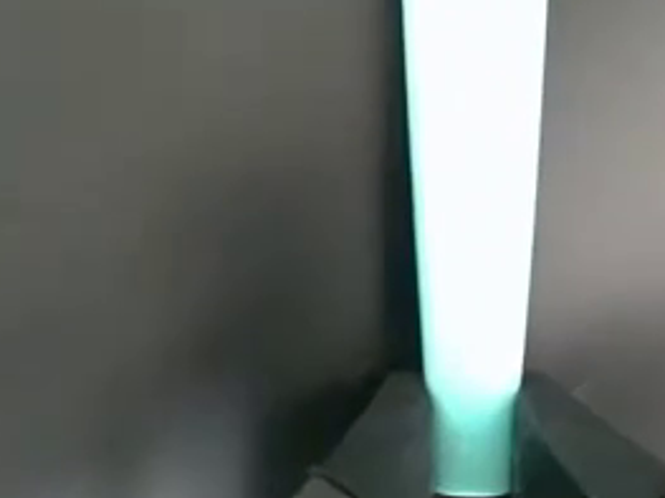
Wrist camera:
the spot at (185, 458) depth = 108 millimetres
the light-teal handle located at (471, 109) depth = 89 millimetres
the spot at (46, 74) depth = 109 millimetres
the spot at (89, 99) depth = 109 millimetres
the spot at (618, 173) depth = 110 millimetres
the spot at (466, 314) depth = 92 millimetres
